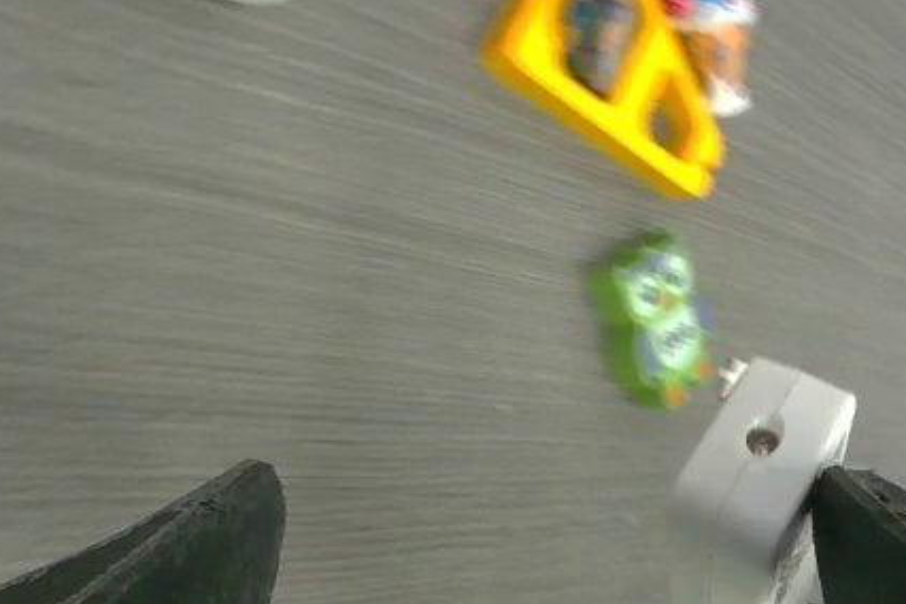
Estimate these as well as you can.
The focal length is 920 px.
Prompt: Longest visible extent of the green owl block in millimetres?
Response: My estimate is 74 millimeters.

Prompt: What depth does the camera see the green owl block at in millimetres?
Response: It's 394 millimeters away.

